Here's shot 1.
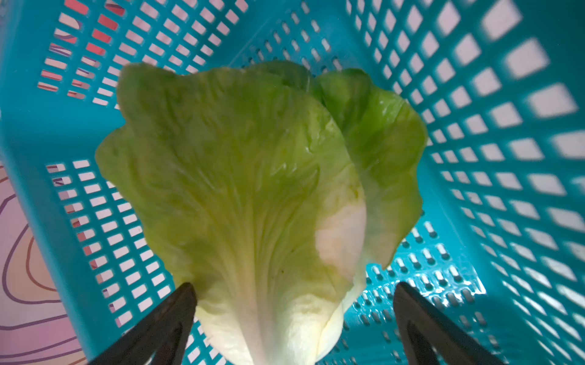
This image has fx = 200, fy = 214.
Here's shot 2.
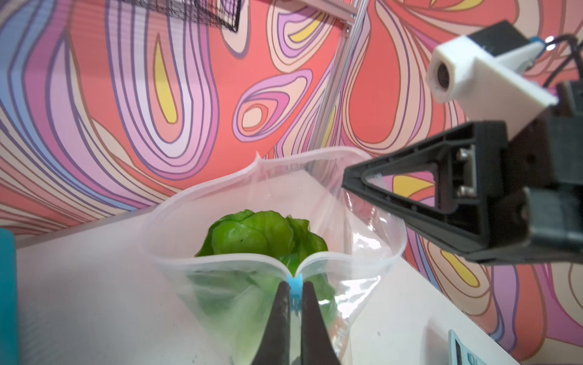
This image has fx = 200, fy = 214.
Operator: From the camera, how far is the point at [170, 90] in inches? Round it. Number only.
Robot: 16
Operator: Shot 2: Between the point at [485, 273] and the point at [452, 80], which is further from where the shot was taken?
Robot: point at [485, 273]
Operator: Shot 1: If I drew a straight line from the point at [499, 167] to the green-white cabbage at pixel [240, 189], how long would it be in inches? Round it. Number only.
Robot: 4
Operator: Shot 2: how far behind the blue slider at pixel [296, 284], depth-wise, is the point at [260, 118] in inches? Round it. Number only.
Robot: 19
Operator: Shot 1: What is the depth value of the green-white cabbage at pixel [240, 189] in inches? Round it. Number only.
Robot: 3
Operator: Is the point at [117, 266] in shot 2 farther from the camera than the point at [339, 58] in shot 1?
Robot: yes
